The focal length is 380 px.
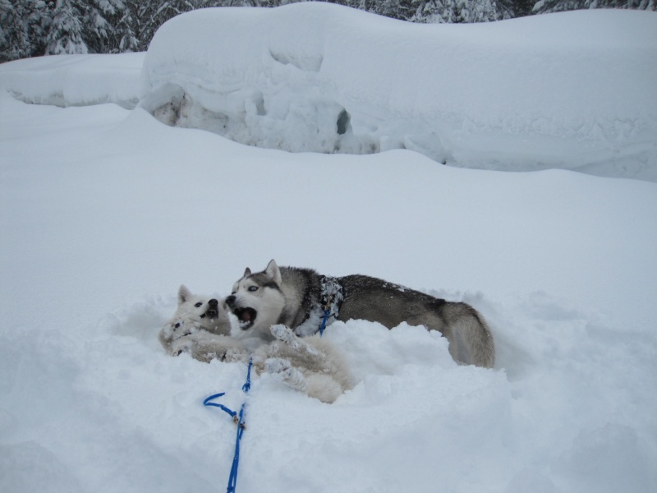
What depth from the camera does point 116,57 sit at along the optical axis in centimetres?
1895

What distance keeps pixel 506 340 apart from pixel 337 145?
6.89m

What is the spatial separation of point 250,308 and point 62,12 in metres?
28.2

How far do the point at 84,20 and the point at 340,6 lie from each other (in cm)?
2407

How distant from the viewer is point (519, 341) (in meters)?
2.70

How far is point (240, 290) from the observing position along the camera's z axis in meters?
3.08

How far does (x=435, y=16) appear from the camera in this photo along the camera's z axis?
17547mm

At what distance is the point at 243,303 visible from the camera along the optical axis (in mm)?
2930

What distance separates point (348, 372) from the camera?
7.87 feet

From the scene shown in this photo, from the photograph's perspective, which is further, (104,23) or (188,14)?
(104,23)

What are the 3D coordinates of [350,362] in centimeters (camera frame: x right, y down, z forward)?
(15, 79, 254)

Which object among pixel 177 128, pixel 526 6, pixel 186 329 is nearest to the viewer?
pixel 186 329

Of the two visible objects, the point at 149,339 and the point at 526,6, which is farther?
the point at 526,6

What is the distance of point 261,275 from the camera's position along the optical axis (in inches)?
127

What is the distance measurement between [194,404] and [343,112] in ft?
27.7

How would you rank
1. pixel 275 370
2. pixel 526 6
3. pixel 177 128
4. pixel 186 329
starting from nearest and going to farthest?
pixel 275 370 → pixel 186 329 → pixel 177 128 → pixel 526 6

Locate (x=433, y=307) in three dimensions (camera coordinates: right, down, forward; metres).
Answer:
(0.78, 0.46, 2.81)

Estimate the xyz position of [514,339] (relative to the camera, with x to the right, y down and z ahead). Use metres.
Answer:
(1.36, 0.68, 2.74)

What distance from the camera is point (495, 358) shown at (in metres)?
2.77

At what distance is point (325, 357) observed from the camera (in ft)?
7.83

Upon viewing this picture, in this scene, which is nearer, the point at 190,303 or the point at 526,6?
the point at 190,303

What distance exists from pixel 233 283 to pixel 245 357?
1.21 meters

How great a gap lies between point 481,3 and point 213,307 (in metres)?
20.7
